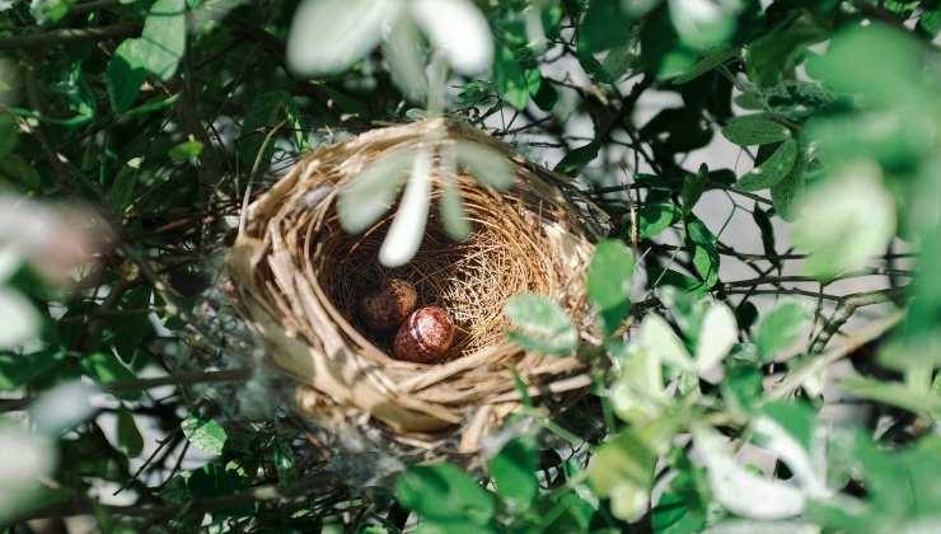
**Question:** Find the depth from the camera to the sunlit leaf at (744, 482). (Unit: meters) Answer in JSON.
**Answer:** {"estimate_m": 0.332}

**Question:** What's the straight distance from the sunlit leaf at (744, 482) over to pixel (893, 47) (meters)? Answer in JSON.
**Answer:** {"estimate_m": 0.096}

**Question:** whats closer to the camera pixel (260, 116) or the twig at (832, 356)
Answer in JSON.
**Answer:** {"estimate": "twig at (832, 356)"}

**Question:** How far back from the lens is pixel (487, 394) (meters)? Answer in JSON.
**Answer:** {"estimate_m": 0.456}

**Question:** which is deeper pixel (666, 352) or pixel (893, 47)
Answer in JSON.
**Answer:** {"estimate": "pixel (666, 352)"}

